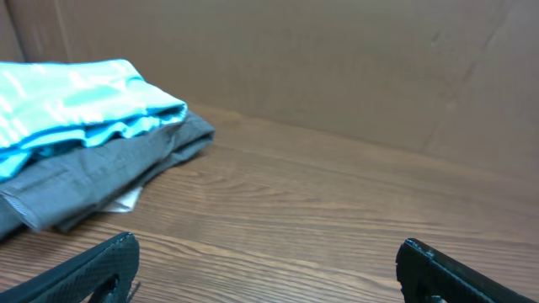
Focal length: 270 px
If the end effector travels 50 cm straight along where it's pointed, does it stop short of the light blue T-shirt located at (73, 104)?
=> no
Left or right: which way must the jaws travel to line up with the light blue T-shirt? Reply in plain English.
=> Left, I think.
